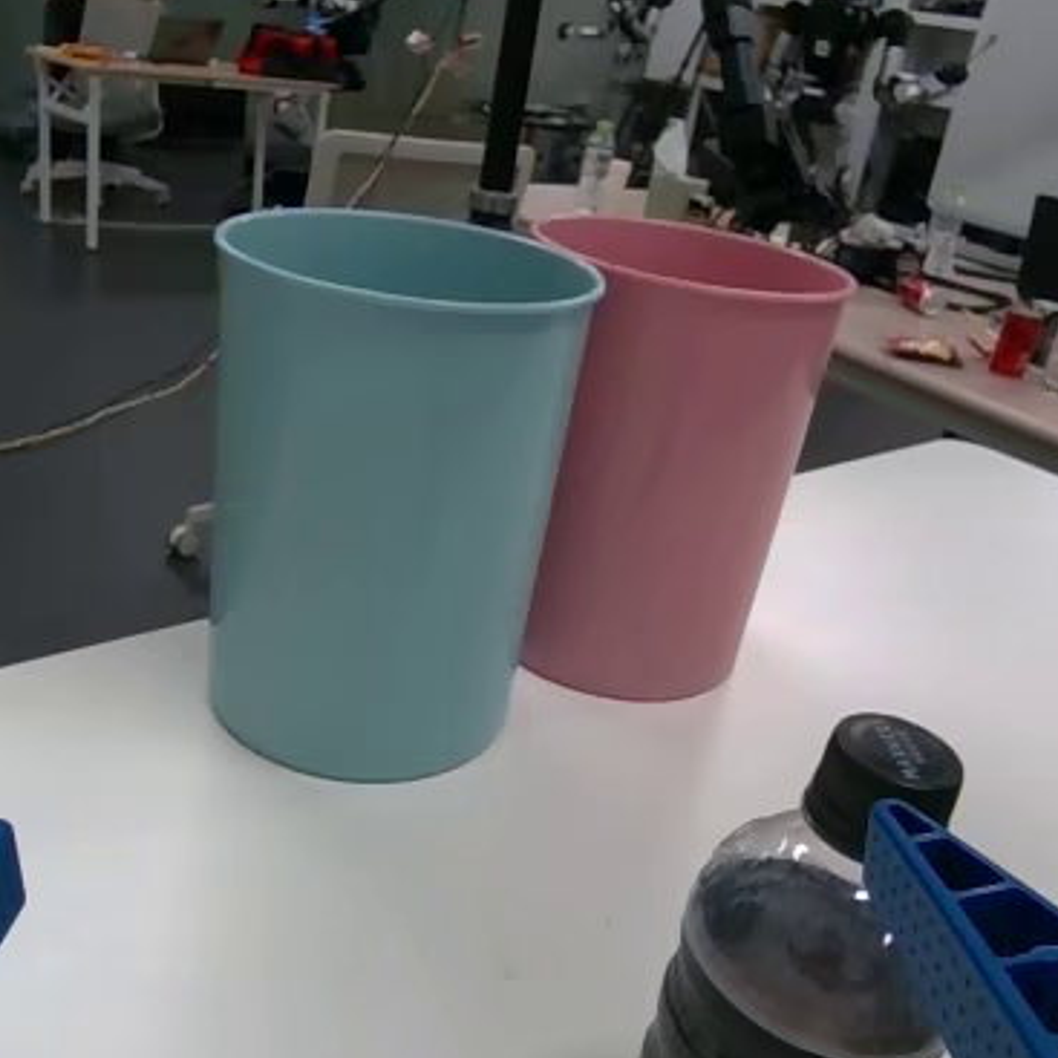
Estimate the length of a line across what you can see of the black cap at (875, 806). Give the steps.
Real span ≈ 3.5 cm
Opposite edges: (850, 858), (915, 726)
Span in the image = √((915 - 850)² + (858 - 726)²) = 147 px
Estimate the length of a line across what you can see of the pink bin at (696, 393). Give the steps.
Real span ≈ 26.1 cm
Opposite edges: (679, 695), (695, 228)
Span in the image = √((695 - 679)² + (695 - 228)²) = 467 px
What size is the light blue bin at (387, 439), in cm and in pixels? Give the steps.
Real span ≈ 26.5 cm
Opposite edges: (401, 777), (410, 218)
Span in the image = √((410 - 401)² + (777 - 218)²) = 559 px
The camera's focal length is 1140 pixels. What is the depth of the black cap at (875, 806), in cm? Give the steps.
Depth = focal length · real span / span in the image = 1140 · 3.5 / 147 = 27.1 cm
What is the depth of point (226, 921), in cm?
42.2
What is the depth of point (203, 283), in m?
4.691
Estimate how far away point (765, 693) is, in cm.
62.3
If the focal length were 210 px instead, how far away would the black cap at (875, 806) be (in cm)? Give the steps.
Depth = focal length · real span / span in the image = 210 · 3.5 / 147 = 5.0 cm
